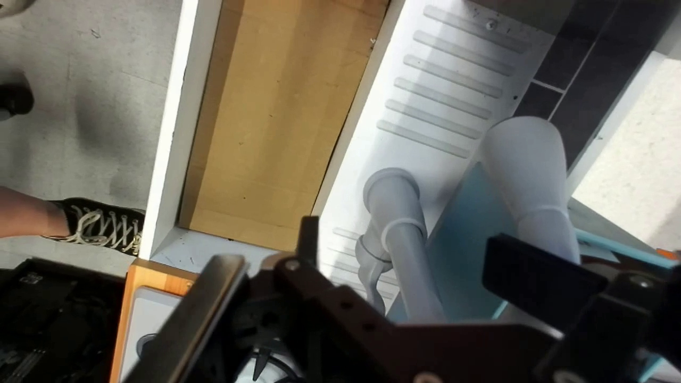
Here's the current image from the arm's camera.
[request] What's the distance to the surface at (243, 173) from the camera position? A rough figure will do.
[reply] 0.45 m
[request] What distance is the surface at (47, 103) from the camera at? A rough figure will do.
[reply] 0.91 m
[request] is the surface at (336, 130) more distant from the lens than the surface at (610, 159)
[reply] nope
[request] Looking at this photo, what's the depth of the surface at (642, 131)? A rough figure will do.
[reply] 0.86 m
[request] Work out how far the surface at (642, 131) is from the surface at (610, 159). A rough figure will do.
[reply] 0.08 m
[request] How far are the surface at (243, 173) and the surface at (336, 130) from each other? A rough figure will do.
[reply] 0.12 m
